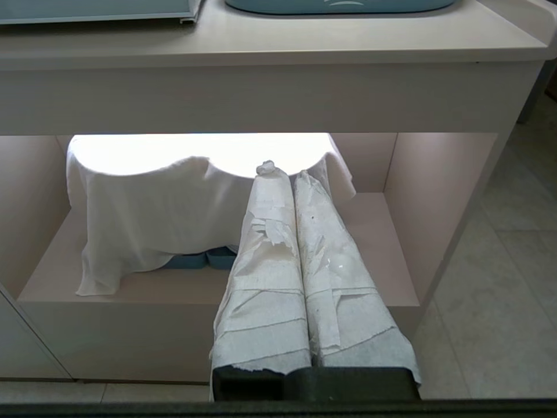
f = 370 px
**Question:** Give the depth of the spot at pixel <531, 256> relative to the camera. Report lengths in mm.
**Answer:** 1375 mm

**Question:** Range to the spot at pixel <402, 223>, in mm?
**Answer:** 856 mm

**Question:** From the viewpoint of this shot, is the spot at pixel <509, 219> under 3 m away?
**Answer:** yes

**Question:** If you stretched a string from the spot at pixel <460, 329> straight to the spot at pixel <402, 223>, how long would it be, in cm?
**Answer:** 53.4 cm

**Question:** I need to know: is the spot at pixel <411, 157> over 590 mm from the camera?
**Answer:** yes

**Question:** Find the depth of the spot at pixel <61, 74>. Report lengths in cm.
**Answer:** 42.3 cm

